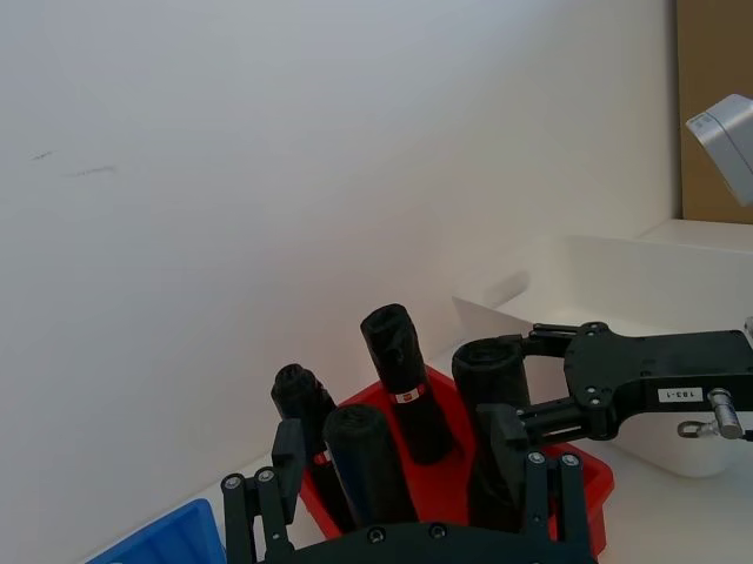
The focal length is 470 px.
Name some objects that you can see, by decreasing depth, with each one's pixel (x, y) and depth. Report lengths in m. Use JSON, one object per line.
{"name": "brown cardboard box", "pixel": [714, 37], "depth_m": 0.684}
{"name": "white plastic bin", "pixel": [637, 287], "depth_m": 0.533}
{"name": "red plastic bin", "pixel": [437, 490], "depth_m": 0.420}
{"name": "blue plastic bin", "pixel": [188, 535], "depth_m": 0.389}

